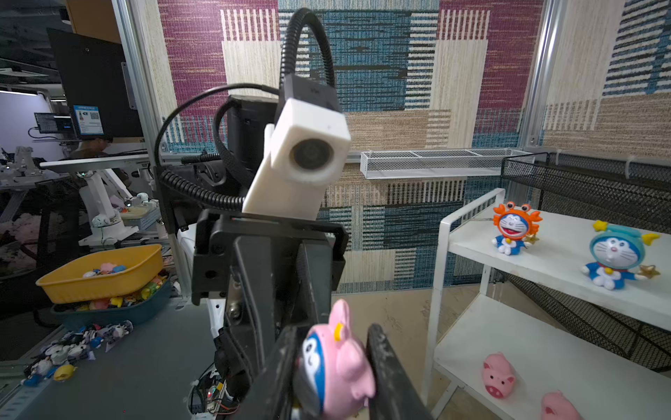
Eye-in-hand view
If the arm swaps the places of the orange-hooded figurine at x=513, y=221 and the pink-hooded figurine at x=339, y=372, which way does the orange-hooded figurine at x=513, y=221 travel in the image, left or right?
(1) right
(2) left
2
An arrow drawn on the photo from the pink-hooded figurine at x=339, y=372 to the orange-hooded figurine at x=513, y=221 points which way horizontally, right or left?
(1) left
(2) right
2
Someone ordered these by distance from the lens, farthest first: the pink-hooded figurine at x=339, y=372, then the orange-hooded figurine at x=513, y=221. Is that correct or wrong?
(1) correct
(2) wrong
2
Suppose a depth-based mist overlay is applied to the picture. Which of the pink-hooded figurine at x=339, y=372 or the orange-hooded figurine at x=513, y=221 would be hidden more by the mist?
(1) the pink-hooded figurine
(2) the orange-hooded figurine
2
